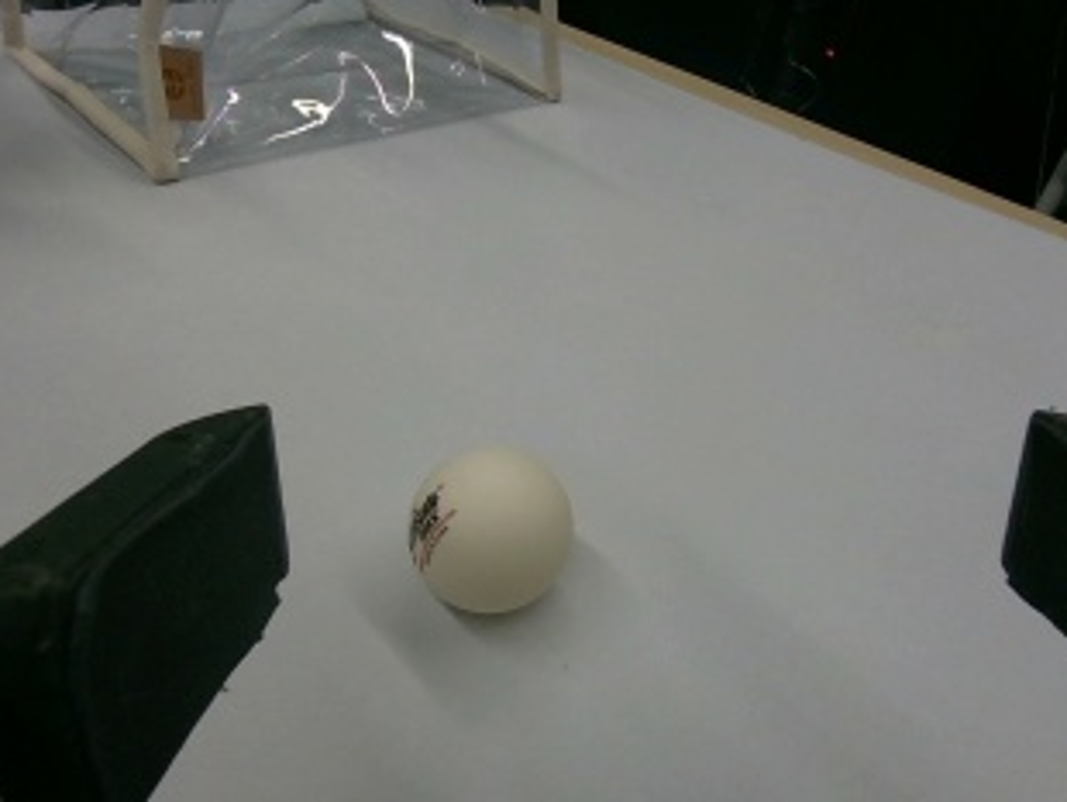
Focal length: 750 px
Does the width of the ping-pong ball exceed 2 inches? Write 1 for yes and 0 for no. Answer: 0
